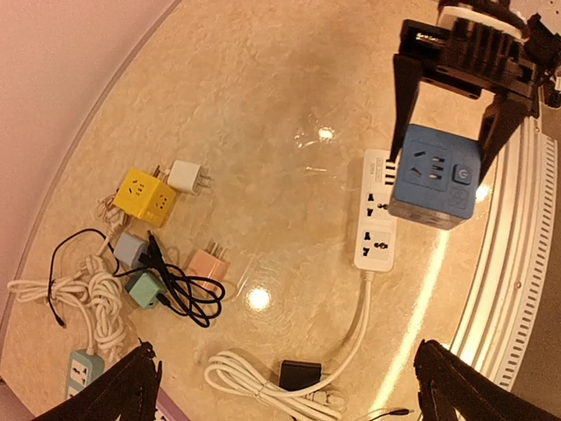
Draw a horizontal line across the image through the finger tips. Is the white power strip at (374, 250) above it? Yes.
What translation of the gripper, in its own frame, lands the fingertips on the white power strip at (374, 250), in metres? The fingertips will meet the white power strip at (374, 250) after a gripper-frame move of 0.112 m to the right, 0.113 m down and 0.239 m forward.
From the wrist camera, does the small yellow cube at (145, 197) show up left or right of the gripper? Relative to the gripper, the small yellow cube at (145, 197) is on the left.
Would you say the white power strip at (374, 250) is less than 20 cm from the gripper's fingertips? no
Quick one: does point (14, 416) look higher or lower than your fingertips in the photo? Point (14, 416) is lower in the photo.
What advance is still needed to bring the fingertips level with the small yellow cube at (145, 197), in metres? Looking down the gripper's axis, the fingertips are behind the small yellow cube at (145, 197) by 0.289 m.
